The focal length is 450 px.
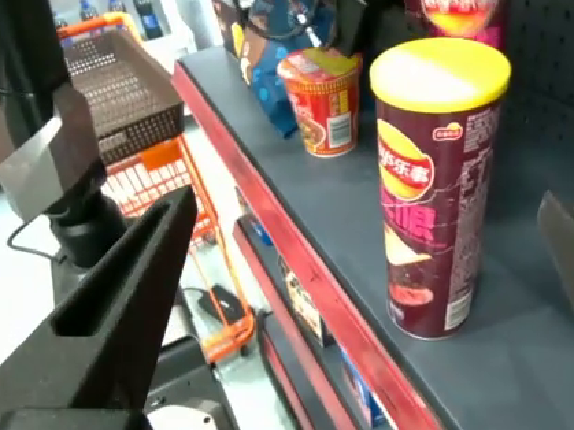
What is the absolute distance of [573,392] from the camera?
26.7cm

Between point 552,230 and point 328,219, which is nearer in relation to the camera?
point 552,230

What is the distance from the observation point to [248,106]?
63.1 cm

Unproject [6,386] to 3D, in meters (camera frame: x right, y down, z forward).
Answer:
(-0.042, 0.026, 0.072)

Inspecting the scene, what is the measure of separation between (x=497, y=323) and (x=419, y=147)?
176 mm

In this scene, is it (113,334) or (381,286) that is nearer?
(113,334)

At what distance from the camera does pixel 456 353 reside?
1.005 ft

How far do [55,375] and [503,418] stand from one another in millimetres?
282

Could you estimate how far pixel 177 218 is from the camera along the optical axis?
4.35 inches

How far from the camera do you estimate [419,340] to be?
321 mm

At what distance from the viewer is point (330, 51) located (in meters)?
0.455

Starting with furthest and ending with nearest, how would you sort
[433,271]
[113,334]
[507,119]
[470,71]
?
[507,119] > [433,271] > [470,71] > [113,334]

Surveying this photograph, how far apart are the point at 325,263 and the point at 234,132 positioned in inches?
10.44

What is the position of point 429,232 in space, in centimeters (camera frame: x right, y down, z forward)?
(8.2, 1.0, 24.8)

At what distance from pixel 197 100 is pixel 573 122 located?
521 millimetres

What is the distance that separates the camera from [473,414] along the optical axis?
276mm

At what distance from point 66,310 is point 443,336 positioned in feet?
0.942

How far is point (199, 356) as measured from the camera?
519 millimetres

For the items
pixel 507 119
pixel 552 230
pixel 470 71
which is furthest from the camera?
pixel 507 119

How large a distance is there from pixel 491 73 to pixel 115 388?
19.4 cm

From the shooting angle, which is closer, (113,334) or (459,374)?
(113,334)

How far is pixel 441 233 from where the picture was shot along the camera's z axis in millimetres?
247

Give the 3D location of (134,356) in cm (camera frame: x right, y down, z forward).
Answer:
(-2.8, 2.7, 8.8)
